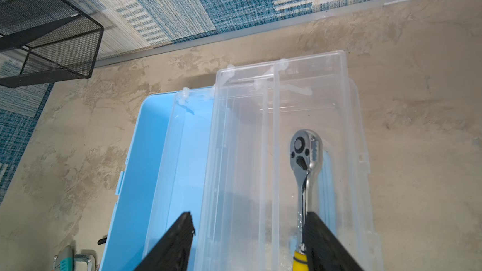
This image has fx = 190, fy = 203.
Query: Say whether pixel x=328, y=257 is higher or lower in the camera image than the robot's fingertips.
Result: lower
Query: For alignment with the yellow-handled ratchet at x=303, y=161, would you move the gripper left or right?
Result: right
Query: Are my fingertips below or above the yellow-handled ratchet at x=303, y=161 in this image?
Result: below
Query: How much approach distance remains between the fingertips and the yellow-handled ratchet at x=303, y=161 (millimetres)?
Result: 57
